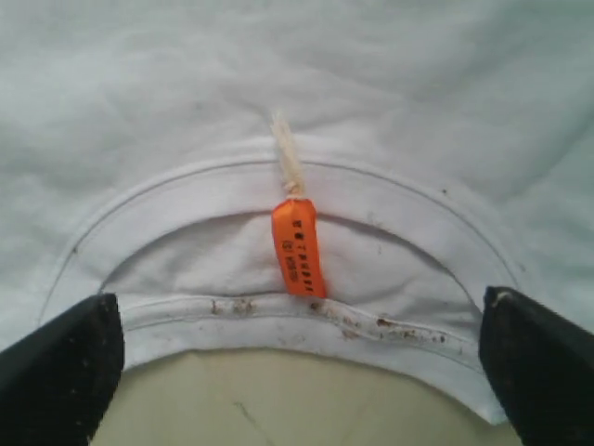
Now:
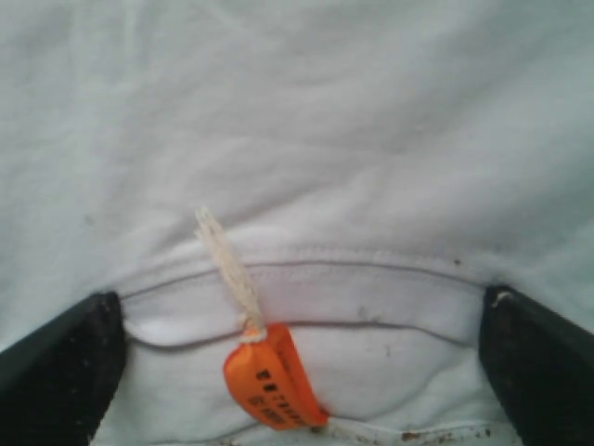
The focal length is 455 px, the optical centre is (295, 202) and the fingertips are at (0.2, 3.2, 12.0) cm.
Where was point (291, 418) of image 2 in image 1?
[303, 276]
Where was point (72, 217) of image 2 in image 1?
[187, 102]
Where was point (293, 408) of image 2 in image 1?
[308, 264]
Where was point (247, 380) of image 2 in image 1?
[286, 225]
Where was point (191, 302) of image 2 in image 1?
[252, 182]
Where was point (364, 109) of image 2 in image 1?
[400, 66]
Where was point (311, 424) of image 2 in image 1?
[314, 293]
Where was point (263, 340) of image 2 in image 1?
[303, 199]
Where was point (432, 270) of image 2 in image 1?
[426, 194]
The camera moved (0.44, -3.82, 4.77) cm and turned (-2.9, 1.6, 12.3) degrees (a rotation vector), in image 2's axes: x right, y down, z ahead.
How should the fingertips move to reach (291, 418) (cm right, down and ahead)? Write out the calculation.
Same point in image 1: (303, 276)
Lens distortion: small
Without the rotation = (303, 276) rotated by (2.9, -1.6, -12.3) degrees = (303, 251)
Disparity in y = 251 - 418 = -167 px
Pixels from centre = 251 - 202 = 49 px
Depth = (focal length · move down - pixels from centre · move ahead) / disparity = (455 · (-3.82) - 49 · 4.77) / (-167) = (-1738.1 - 233.73) / (-167) = -1971.83 / (-167) = 11.8 cm
Right of the camera = (x - centre x) · depth / focal length = (291 - 295) · 11.8 / 455 = -0.1 cm
Down from the camera = (y - centre y) · depth / focal length = (418 - 202) · 11.8 / 455 = 5.6 cm
From the fingertips = (right, down, depth) - fingertips = (-0.1, 5.6, 11.8) - (0.2, 3.2, 12.0) = (-0.3, 2.4, -0.2) cm
Is that point where the fingertips would close? no
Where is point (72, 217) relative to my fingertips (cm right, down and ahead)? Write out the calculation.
Same point in image 1: (187, 102)
Lens distortion: small
Without the rotation = (187, 102) rotated by (2.9, -1.6, -12.3) degrees = (151, 104)
Disparity in y = 104 - 217 = -113 px
Pixels from centre = 104 - 202 = -98 px
Depth = (focal length · move down - pixels from centre · move ahead) / disparity = (455 · (-3.82) - (-98) · 4.77) / (-113) = (-1738.1 - (-467.46)) / (-113) = -1270.64 / (-113) = 11.2 cm
Right of the camera = (x - centre x) · depth / focal length = (72 - 295) · 11.2 / 455 = -5.5 cm
Down from the camera = (y - centre y) · depth / focal length = (217 - 202) · 11.2 / 455 = 0.4 cm
From the fingertips = (right, down, depth) - fingertips = (-5.5, 0.4, 11.2) - (0.2, 3.2, 12.0) = (-5.7, -2.8, -0.8) cm
Is that point where the fingertips would close? no
